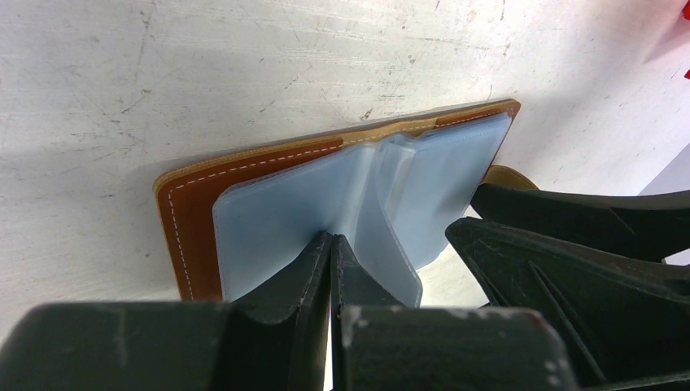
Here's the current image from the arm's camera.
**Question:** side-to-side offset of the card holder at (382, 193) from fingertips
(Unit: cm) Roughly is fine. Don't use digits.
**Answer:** Right by two centimetres.

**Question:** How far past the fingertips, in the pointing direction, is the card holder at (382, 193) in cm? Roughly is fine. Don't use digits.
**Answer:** One centimetre.

